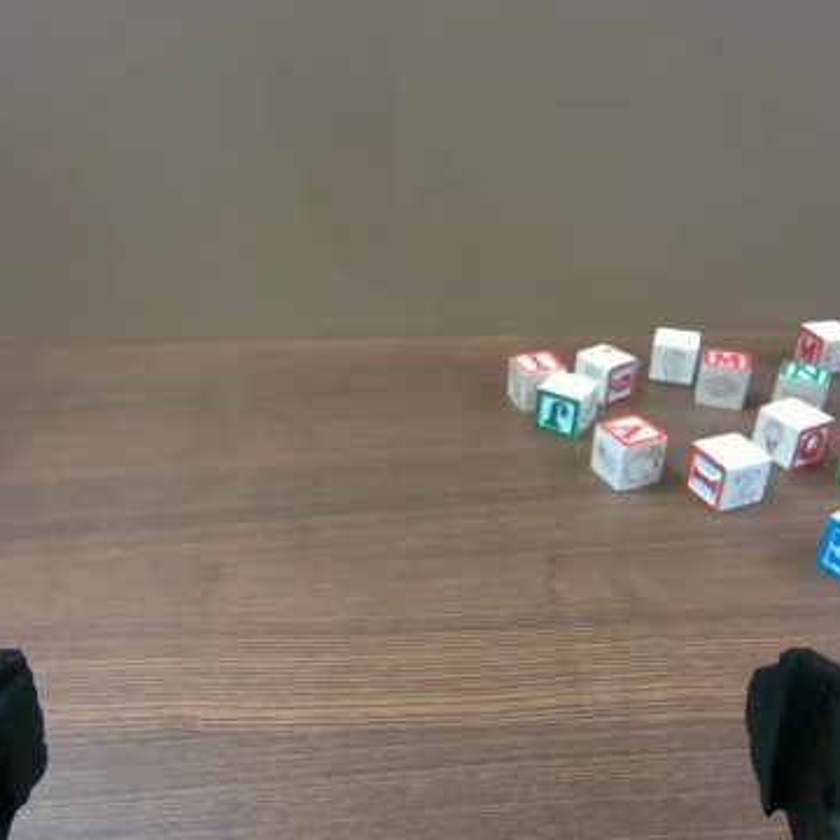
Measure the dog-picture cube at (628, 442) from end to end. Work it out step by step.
True size: about 4.1 cm
Edges: (628, 416), (628, 488)
Size in pixels = 488 - 416 = 72 px
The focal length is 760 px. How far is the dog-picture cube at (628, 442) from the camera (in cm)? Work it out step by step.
Distance = focal length * true size / size in pixels = 760 * 4.1 / 72 = 43.3 cm
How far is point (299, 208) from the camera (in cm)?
57.4
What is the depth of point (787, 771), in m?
0.093
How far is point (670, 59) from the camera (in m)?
0.531
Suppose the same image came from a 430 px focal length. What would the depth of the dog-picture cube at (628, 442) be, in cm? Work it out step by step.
Distance = focal length * true size / size in pixels = 430 * 4.1 / 72 = 24.5 cm
